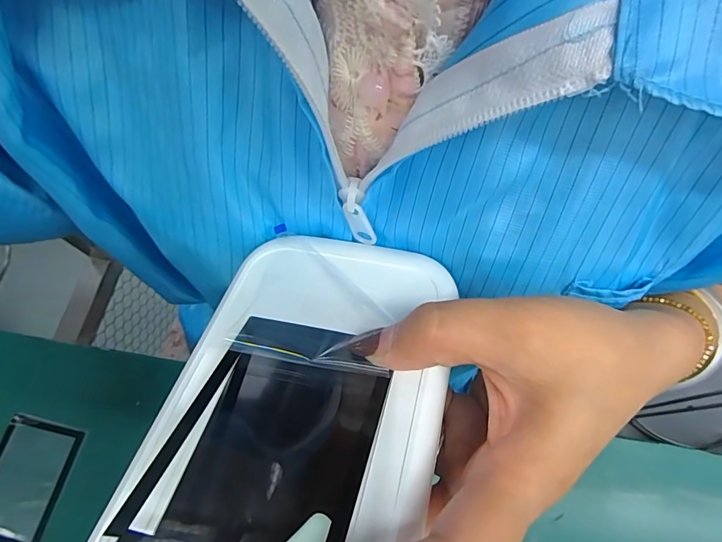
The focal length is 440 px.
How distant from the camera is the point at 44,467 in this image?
1.066 ft

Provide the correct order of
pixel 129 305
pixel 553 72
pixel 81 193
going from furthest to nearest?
pixel 129 305, pixel 81 193, pixel 553 72

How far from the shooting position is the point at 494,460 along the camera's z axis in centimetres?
12.3

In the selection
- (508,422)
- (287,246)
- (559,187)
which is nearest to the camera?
(508,422)

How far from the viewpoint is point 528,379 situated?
132 mm

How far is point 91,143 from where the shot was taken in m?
0.191

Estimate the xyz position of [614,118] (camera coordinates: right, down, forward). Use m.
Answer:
(0.079, -0.046, 0.137)

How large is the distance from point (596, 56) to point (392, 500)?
126 mm

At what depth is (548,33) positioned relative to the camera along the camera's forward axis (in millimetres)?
108

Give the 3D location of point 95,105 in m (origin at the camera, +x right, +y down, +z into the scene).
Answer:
(-0.103, -0.063, 0.184)

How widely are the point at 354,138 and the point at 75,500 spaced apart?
1.121ft

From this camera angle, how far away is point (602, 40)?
0.105 meters

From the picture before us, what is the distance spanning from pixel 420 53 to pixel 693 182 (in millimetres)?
105

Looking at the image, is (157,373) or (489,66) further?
(157,373)

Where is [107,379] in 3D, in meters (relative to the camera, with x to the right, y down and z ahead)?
(-0.205, 0.090, 0.363)

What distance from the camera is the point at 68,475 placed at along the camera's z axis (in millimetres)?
326

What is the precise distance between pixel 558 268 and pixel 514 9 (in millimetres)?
92

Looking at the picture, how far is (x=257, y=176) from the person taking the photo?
0.595 feet

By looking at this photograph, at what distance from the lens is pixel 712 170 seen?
0.480 feet

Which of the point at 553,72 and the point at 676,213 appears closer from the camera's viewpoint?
the point at 553,72

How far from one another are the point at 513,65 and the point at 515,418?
3.88 inches

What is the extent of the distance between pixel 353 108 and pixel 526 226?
74 mm

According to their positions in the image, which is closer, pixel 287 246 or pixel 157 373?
pixel 287 246
